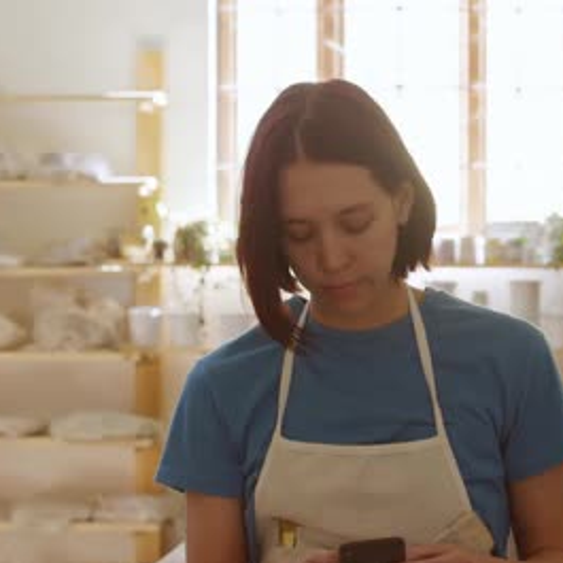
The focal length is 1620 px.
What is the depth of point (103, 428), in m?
5.78
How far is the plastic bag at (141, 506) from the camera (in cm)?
587.9
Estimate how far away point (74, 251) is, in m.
5.81
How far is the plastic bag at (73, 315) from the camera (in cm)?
585.9
